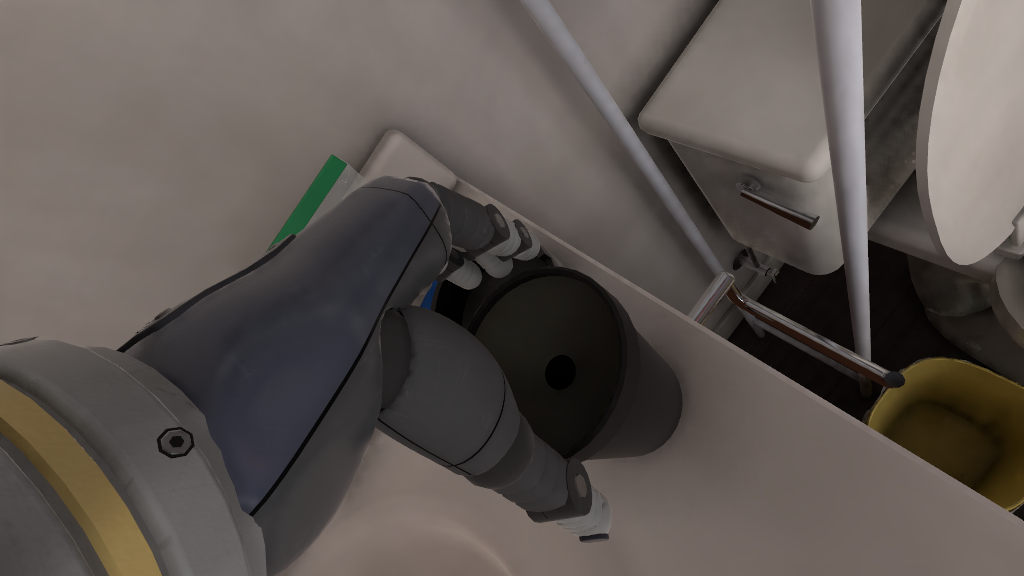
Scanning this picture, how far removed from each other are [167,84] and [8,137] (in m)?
0.086

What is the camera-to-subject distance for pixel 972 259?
0.488 m

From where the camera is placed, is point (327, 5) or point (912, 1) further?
point (912, 1)

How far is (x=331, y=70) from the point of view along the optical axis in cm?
34.7

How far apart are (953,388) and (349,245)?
3.213 ft

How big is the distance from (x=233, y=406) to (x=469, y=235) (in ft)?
0.346

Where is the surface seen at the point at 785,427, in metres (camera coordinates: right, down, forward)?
(0.129, 0.066, 0.221)

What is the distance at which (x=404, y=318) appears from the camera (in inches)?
4.10

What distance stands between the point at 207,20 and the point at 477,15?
19.9 centimetres

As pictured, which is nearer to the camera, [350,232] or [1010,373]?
[350,232]

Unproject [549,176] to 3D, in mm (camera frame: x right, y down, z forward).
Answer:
(42, -126, 527)

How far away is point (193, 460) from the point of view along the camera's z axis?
5.9 cm

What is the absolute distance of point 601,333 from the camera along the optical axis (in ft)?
0.626

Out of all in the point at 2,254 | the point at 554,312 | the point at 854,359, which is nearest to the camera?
the point at 554,312

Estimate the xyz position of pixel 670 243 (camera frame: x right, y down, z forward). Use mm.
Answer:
(254, -71, 750)

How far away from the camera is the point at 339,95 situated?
1.176 ft

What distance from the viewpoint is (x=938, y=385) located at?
2.452 feet

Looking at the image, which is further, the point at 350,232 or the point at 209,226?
the point at 209,226

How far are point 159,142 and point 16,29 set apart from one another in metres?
0.079

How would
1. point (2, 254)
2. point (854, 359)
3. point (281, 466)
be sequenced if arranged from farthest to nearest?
1. point (854, 359)
2. point (2, 254)
3. point (281, 466)

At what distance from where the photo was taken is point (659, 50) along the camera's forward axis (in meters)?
0.535

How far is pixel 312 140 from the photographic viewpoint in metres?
0.362

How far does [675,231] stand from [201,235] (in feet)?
2.072
